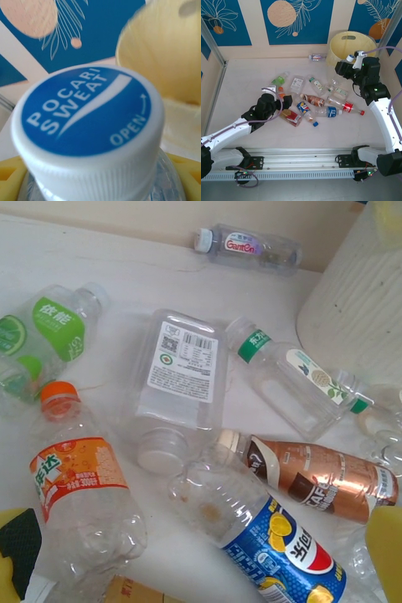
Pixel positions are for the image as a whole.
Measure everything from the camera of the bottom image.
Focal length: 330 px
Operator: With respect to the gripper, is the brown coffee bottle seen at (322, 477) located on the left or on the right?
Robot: right
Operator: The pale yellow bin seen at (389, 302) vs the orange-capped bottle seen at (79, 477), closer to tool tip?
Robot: orange-capped bottle
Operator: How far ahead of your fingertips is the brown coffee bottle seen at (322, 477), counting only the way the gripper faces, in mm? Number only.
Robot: 158
